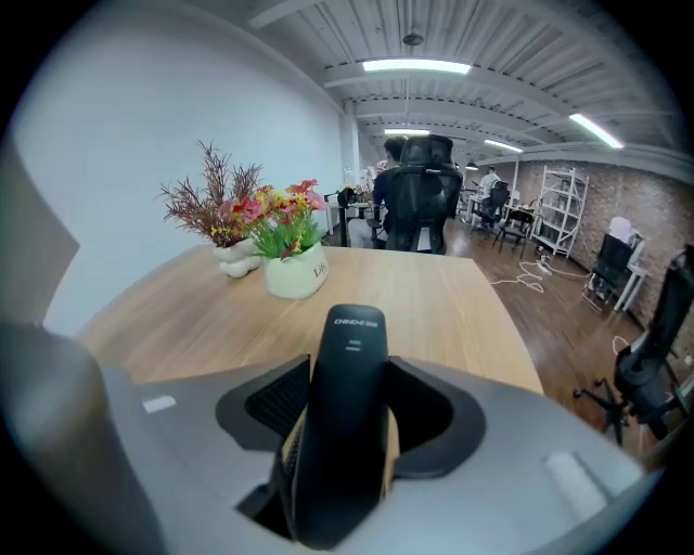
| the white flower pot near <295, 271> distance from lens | 10.1in. |
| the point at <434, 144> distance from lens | 26.9in. |
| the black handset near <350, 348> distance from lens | 3.9in. |
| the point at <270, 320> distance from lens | 9.5in. |
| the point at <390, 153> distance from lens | 43.4in. |
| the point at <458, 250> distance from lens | 91.1in. |
